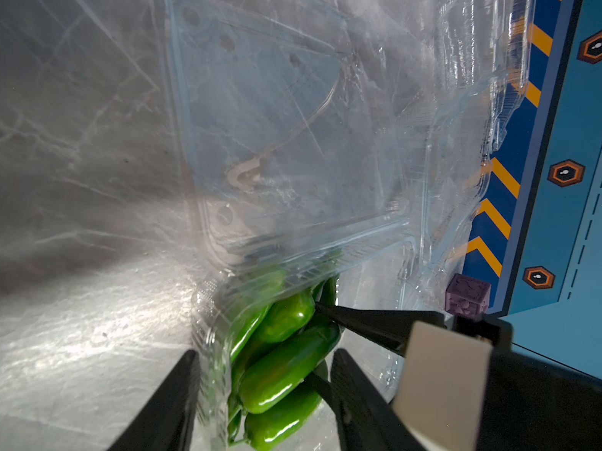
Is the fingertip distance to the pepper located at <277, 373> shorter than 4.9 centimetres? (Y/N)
N.
